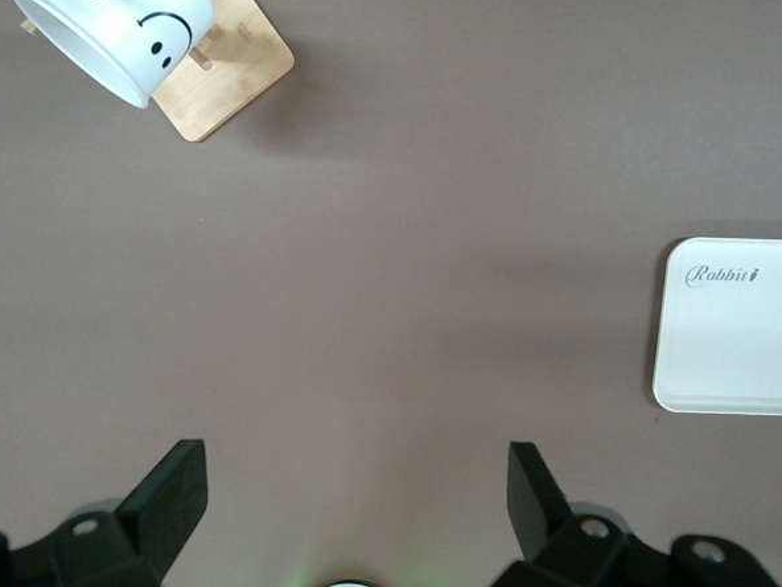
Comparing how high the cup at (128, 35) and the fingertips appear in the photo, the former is higher.
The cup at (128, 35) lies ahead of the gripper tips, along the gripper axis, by 0.171 m.
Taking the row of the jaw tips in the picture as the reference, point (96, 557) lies below it.
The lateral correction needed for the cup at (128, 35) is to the left.
